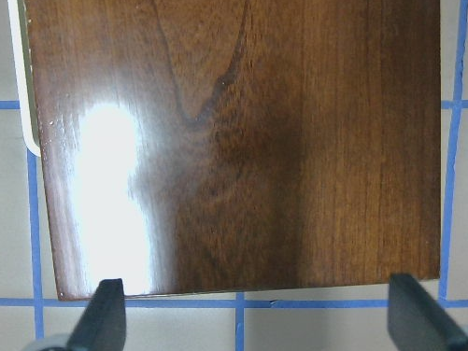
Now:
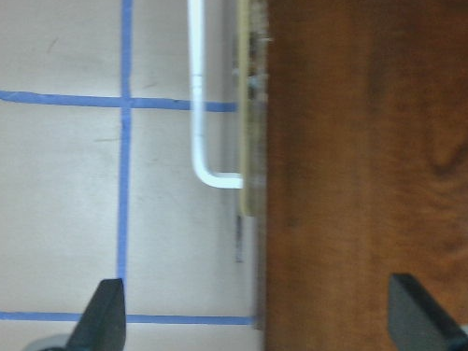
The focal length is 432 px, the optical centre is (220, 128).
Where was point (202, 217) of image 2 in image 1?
hidden
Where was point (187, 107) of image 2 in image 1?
hidden
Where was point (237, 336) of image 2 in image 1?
hidden
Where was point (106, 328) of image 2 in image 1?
on the gripper
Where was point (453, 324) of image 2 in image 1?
on the gripper
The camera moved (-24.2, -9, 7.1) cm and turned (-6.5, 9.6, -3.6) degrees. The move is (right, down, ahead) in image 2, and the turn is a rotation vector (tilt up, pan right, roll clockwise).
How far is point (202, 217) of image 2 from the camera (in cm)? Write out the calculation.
Match in image 1: hidden, so can't triangulate
Depth ≈ 40.0 cm
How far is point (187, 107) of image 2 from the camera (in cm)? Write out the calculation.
Match in image 1: hidden, so can't triangulate
Depth ≈ 37.6 cm
